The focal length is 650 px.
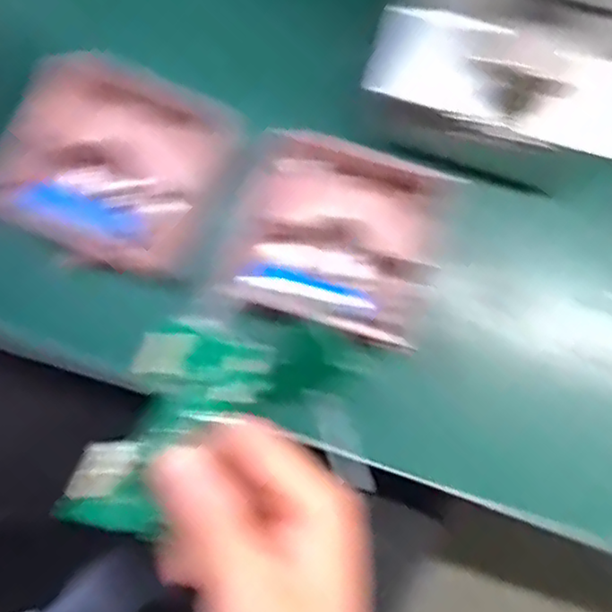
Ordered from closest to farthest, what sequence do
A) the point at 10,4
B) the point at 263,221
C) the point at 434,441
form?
1. the point at 263,221
2. the point at 10,4
3. the point at 434,441

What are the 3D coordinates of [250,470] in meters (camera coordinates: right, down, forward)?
(-0.022, 0.065, 0.275)

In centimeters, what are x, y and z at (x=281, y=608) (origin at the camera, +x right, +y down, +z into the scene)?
(-0.9, 11.7, 27.5)

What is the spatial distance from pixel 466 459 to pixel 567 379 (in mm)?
93

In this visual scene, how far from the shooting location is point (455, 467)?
494mm

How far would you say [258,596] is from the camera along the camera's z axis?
0.274 metres

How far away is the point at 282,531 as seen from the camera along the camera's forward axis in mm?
277

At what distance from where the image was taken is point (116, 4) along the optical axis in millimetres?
517

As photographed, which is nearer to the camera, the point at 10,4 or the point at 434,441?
the point at 10,4

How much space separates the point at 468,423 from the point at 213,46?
43.4 cm

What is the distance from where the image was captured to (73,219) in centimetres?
40.4

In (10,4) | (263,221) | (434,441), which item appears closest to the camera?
(263,221)

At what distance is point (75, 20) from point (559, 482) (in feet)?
1.633

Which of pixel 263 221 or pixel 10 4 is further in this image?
pixel 10 4

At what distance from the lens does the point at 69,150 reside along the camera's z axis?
0.380 meters

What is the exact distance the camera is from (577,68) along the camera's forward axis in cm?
33.7

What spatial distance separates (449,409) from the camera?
49.7cm

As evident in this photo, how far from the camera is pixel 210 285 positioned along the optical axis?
0.392m

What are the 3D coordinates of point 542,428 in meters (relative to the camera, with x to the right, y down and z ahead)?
(0.171, 0.086, 0.481)

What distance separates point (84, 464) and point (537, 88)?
0.906ft

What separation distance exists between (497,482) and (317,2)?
19.76 inches

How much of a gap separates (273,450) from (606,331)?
299 mm
